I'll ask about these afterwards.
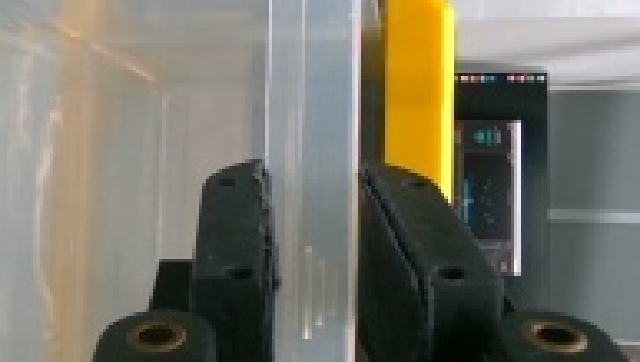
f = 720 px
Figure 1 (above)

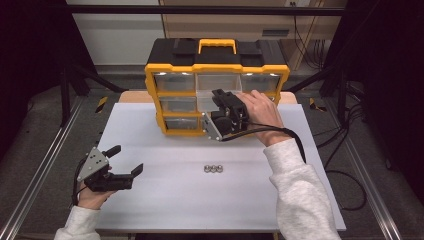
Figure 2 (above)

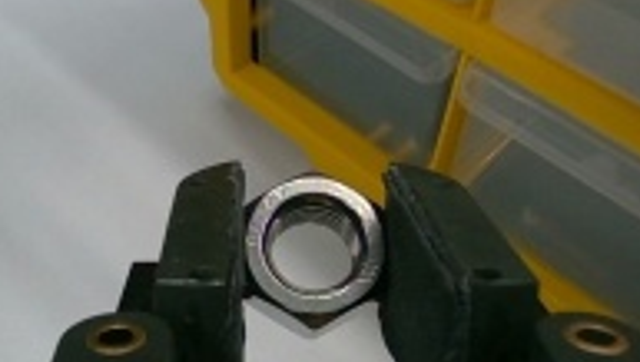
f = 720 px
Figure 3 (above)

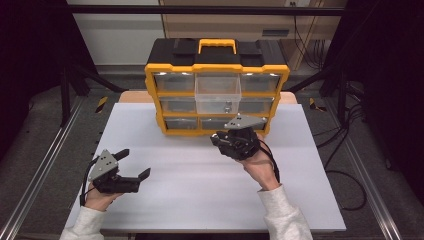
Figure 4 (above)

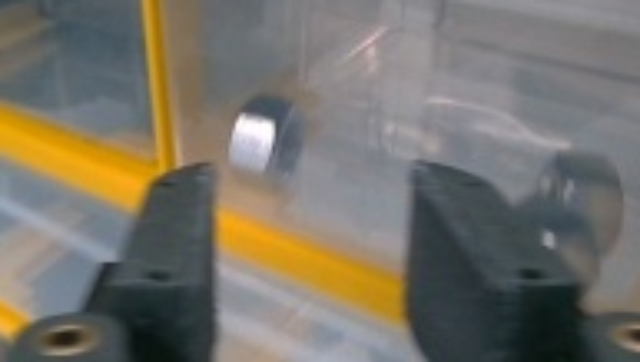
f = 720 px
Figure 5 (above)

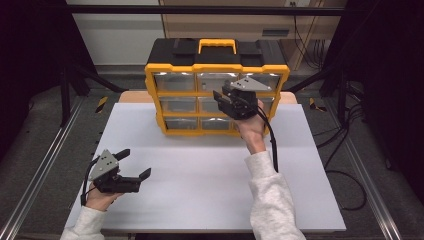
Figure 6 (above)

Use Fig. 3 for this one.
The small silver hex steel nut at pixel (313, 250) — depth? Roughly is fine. 331 mm
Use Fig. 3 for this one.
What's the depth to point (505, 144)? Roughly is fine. 286 mm
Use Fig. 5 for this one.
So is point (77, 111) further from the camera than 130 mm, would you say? yes
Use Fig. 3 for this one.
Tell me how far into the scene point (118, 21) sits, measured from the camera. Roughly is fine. 432 mm
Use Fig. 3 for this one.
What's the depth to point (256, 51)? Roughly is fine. 368 mm
